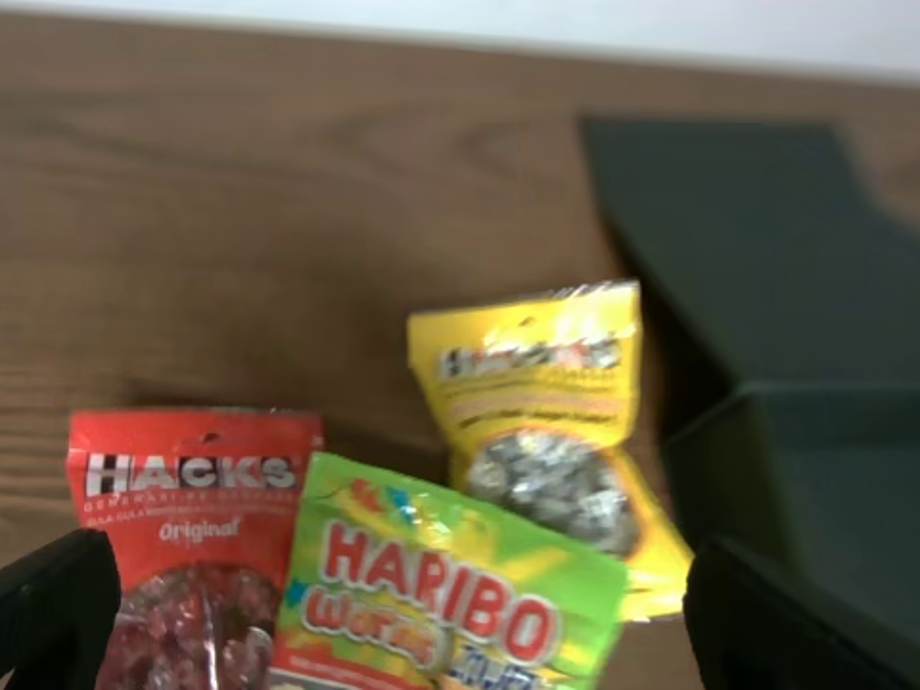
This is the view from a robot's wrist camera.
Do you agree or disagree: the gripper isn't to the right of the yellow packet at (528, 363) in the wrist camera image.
agree
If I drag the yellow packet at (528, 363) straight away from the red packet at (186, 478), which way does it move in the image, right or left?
right
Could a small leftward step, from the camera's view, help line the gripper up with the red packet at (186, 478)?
yes
